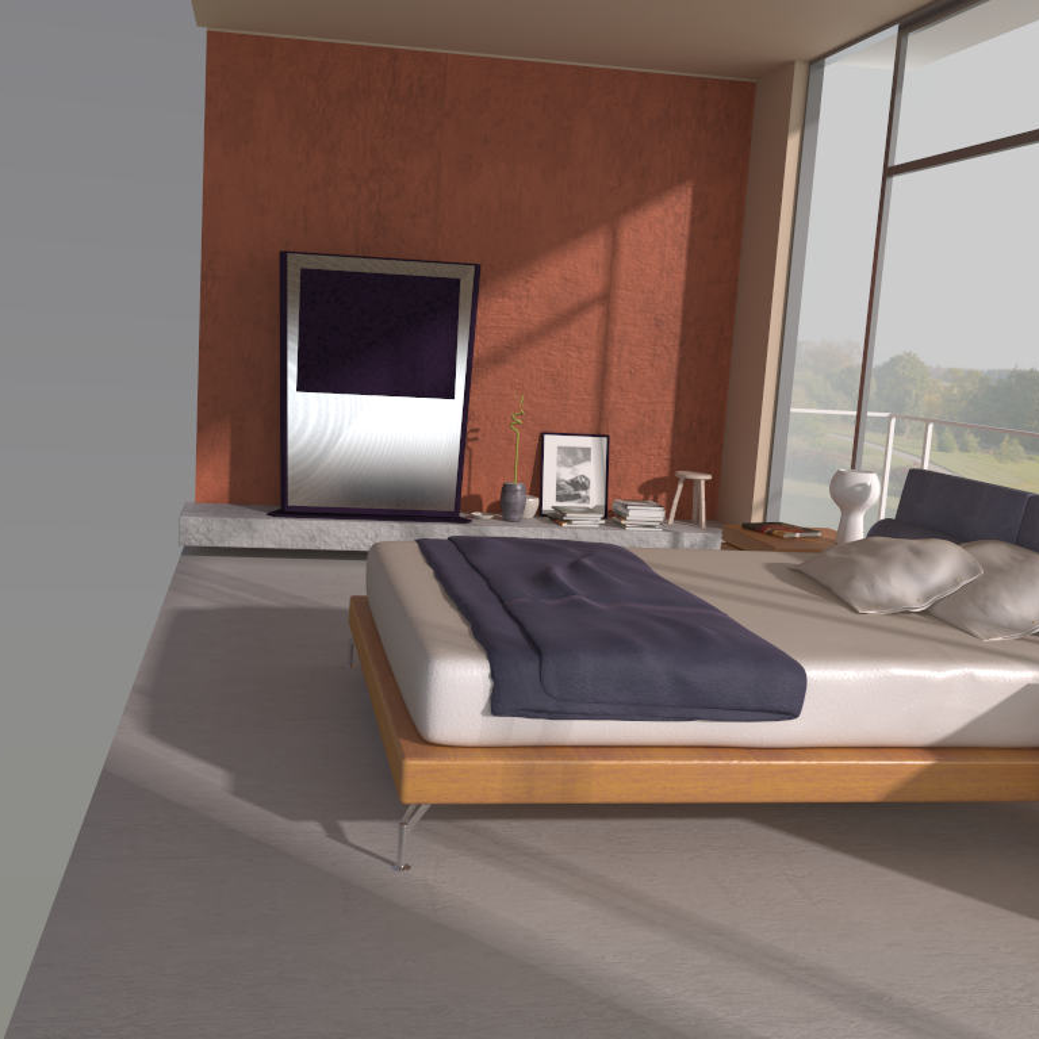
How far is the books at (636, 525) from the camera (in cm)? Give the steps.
Edge pixels: (611, 524), (662, 526)
True size ≈ 33.4 cm
Size in the image = √((662 − 611)² + (526 − 524)²) = 51 px
Focal length ≈ 1200 px
Depth = focal length × true size ÷ size in the image = 1200 × 33.4 ÷ 51 = 785.9 cm
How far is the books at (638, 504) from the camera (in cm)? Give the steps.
Edge pixels: (612, 505), (661, 505)
True size ≈ 31.7 cm
Size in the image = 661 − 612 = 49 px
Depth = focal length × true size ÷ size in the image = 1200 × 31.7 ÷ 49 = 776.3 cm
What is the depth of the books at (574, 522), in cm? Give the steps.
Edge pixels: (553, 521), (600, 522)
True size ≈ 30.4 cm
Size in the image = √((600 − 553)² + (522 − 521)²) = 47 px
Depth = focal length × true size ÷ size in the image = 1200 × 30.4 ÷ 47 = 776.2 cm
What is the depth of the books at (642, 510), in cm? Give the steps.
Edge pixels: (613, 508), (665, 511)
True size ≈ 33.5 cm
Size in the image = √((665 − 613)² + (511 − 508)²) = 52 px
Depth = focal length × true size ÷ size in the image = 1200 × 33.5 ÷ 52 = 773.1 cm
